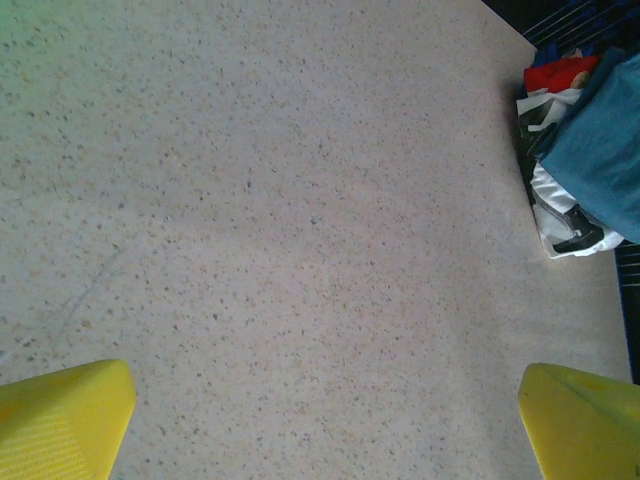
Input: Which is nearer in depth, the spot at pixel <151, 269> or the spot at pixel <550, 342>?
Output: The spot at pixel <151, 269>, by the look of it.
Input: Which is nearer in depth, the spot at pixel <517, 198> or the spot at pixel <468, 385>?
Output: The spot at pixel <468, 385>, by the look of it.
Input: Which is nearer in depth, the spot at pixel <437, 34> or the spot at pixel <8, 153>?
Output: The spot at pixel <8, 153>, by the look of it.
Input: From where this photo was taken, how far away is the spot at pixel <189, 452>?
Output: Its depth is about 24.8 centimeters.
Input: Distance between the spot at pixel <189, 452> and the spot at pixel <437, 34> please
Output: Roughly 53.1 centimeters.
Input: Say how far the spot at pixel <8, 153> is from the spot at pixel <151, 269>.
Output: 10.4 centimeters or so.
